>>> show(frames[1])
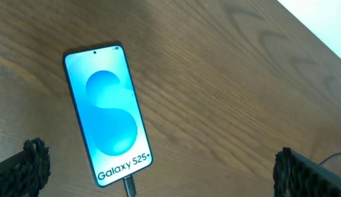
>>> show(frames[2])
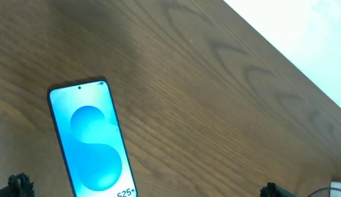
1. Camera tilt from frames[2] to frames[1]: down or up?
Down
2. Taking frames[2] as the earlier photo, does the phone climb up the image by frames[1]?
Yes
